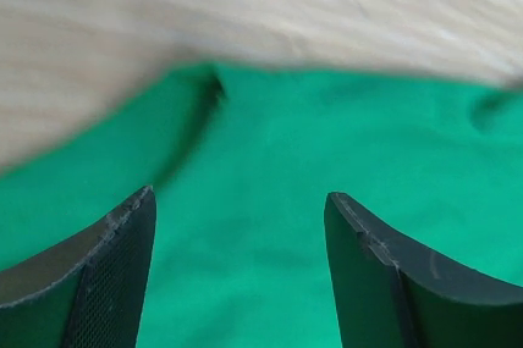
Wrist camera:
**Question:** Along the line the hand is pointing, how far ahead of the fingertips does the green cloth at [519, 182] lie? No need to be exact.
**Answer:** 0.08 meters.

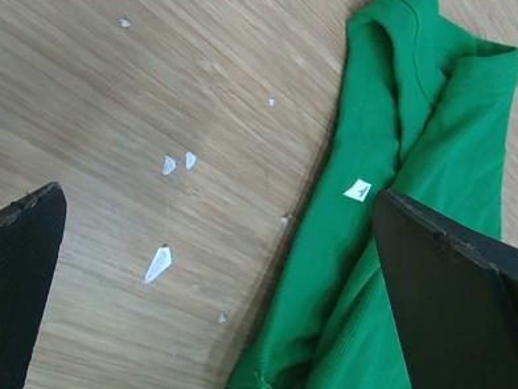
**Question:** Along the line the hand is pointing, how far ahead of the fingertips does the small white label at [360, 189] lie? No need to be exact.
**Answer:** 0.07 meters.

